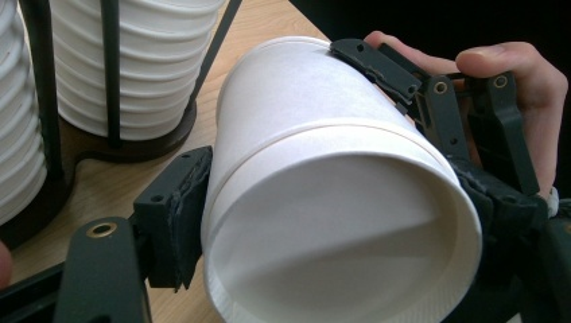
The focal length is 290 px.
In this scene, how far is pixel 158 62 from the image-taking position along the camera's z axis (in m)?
0.151

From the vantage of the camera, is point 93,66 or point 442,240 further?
point 93,66

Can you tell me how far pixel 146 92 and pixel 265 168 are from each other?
133mm

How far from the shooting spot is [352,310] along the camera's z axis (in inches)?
3.55

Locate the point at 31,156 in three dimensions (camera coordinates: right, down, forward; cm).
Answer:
(-11.6, -0.2, 13.3)

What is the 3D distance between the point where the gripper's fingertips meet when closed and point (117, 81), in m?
0.113

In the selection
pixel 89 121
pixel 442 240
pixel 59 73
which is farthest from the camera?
pixel 89 121

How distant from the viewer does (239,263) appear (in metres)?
0.083

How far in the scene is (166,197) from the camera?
0.071 meters

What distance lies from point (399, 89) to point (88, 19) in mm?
140

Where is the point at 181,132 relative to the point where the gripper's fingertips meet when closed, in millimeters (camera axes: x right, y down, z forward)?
(-88, -29, 107)

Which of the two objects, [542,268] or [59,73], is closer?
[542,268]

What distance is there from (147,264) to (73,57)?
12.9 cm

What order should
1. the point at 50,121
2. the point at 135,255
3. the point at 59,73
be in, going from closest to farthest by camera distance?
the point at 135,255 → the point at 50,121 → the point at 59,73

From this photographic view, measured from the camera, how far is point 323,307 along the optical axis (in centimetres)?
9.0

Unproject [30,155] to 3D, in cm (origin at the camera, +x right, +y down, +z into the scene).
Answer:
(-11.5, -0.3, 13.1)

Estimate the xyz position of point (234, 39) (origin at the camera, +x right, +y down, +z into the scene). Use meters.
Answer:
(-0.059, -0.142, 0.340)

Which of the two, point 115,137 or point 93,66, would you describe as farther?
point 115,137

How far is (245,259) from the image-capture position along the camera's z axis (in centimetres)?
8.3

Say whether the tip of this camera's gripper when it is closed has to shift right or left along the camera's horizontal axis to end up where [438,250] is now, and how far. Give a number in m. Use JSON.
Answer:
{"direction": "right", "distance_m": 0.033}

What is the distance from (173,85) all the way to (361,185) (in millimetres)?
140

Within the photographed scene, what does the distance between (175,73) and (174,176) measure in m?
0.106

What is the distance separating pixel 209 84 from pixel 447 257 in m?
0.251

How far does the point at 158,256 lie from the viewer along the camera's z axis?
7.3cm

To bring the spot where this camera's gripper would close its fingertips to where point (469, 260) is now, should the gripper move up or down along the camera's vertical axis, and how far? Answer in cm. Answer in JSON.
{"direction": "down", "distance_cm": 1.8}

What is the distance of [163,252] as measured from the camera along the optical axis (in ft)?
0.238

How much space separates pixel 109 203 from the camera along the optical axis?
0.594ft
